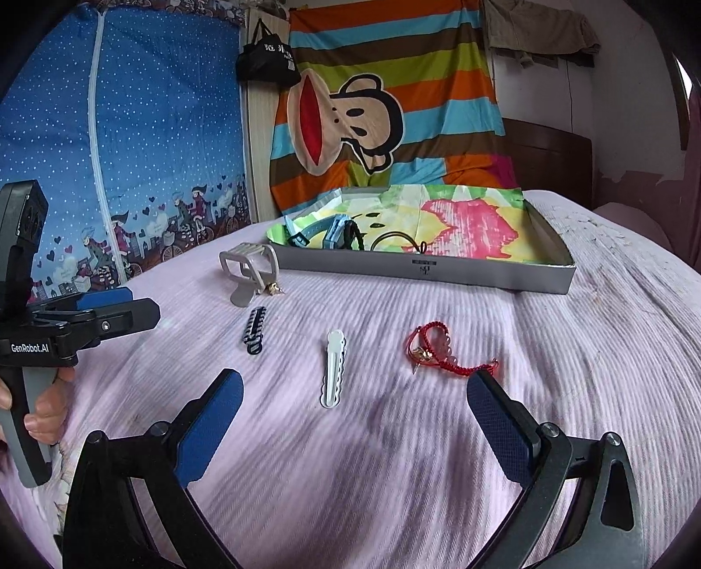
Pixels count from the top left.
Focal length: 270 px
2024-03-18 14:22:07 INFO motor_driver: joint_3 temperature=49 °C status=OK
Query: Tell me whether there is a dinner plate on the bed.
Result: No, there is no dinner plate on the bed.
Query: Tell me the distance from the camera to the white hair clip seen at [334, 367].
Result: Maybe 7.0in.
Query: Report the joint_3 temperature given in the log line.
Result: The joint_3 temperature is 49 °C.
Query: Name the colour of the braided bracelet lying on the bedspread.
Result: Red
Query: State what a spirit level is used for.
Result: A spirit level is used to check whether a surface is perfectly horizontal or vertical.
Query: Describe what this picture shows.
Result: Gripper jaws are held over a bed with hair clips, a red bracelet and a shallow open box on it, in a room with colourful hangings.
Query: Which object has the greater depth, point [393, 383] or the grey box seen at [421, 268]?
Result: It would be the grey box seen at [421, 268].
